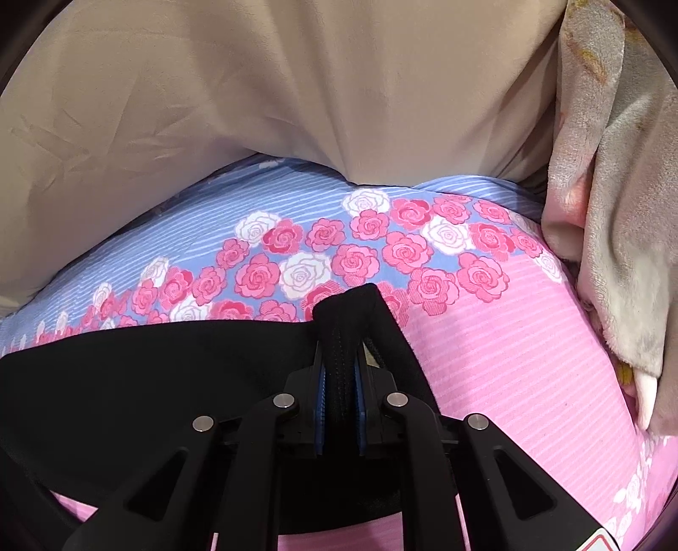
Q: Give me the depth of the surface at (291, 300). Measure in m. Digits only.
A: 0.168
Q: Could you estimate how much farther the surface at (542, 161) is from the camera than the surface at (452, 369), in m? Digits only.
A: 0.060
Q: Given the surface at (454, 340) and the surface at (254, 272), return the one closer to the camera.
A: surface at (454, 340)
